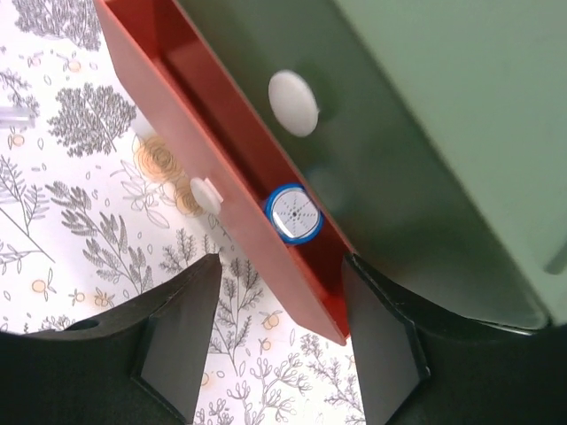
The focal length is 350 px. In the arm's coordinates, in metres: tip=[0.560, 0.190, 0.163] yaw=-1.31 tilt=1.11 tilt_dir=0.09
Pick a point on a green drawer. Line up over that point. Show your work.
Green drawer: pixel (459, 261)
Going straight down, the gripper lands at: (226, 274)
Error right in the picture: about 0.037 m
Error up in the picture: about -0.004 m
Picture right, in the arm's axes = (cos(yaw), sin(yaw)) = (cos(-1.31), sin(-1.31)) = (0.258, -0.966)
Picture up, in the arm's axes = (-sin(yaw), cos(yaw)) = (0.966, 0.258)
Move = error right * picture right + error up * picture up = 0.037 * (0.258, -0.966) + (-0.004) * (0.966, 0.258) = (0.006, -0.037) m
Target = tip + move = (0.560, 0.190) + (0.006, -0.037) = (0.566, 0.153) m
Distance to move = sqrt(0.006^2 + (-0.037)^2) = 0.037 m
Lined up to begin with (within 0.02 m)? 0.037 >= 0.02, so no
